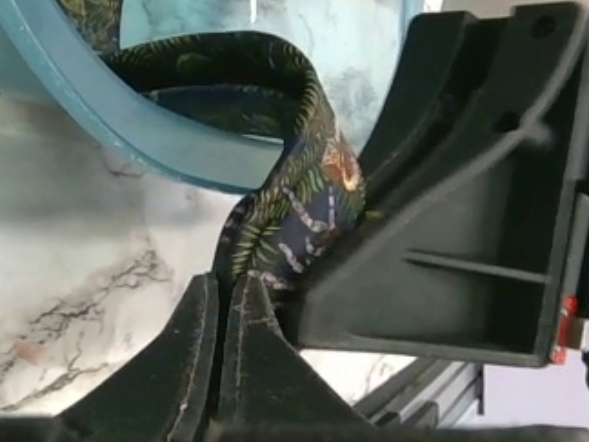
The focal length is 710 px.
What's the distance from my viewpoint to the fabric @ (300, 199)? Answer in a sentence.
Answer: The fabric @ (300, 199) is at a depth of 0.155 metres.
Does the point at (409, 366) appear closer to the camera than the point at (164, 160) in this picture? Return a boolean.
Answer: False
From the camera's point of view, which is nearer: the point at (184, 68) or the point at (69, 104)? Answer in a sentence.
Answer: The point at (184, 68) and the point at (69, 104) differ in depth, and the closer of them is the point at (69, 104).
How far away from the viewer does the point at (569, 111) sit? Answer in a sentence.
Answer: In this image, the depth of the point at (569, 111) is roughly 0.200 metres.
